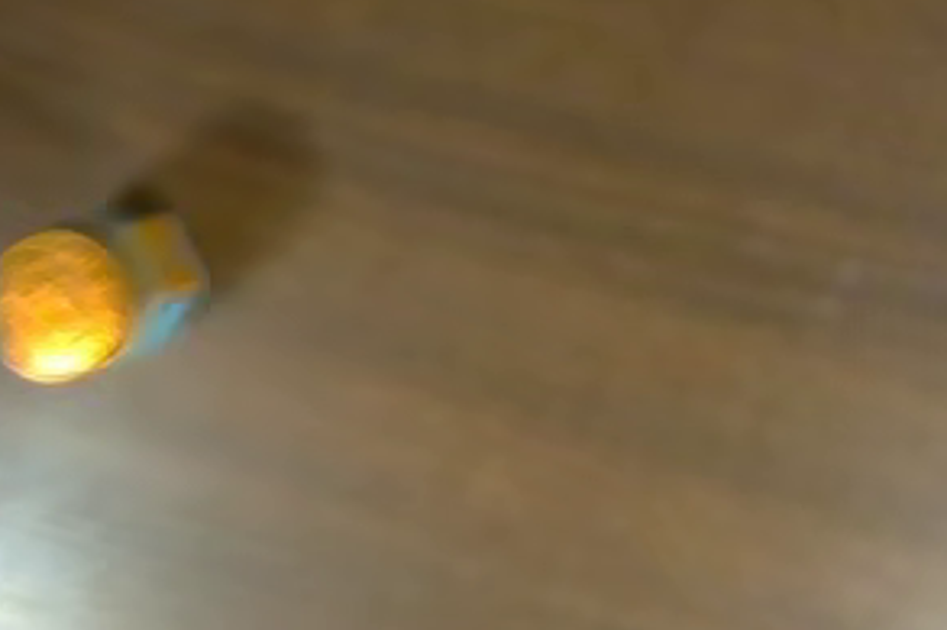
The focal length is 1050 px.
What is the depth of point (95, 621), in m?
0.376
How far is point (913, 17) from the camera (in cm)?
26.6
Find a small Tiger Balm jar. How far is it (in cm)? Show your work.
Pixel: (98, 282)
Edges: (72, 224), (117, 359)
Size in pixels = √((117 − 72)² + (359 − 224)²) = 142 px
True size ≈ 3.8 cm
Distance from the camera = focal length × true size ÷ size in pixels = 1050 × 3.8 ÷ 142 = 28.1 cm
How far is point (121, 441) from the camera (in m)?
0.352
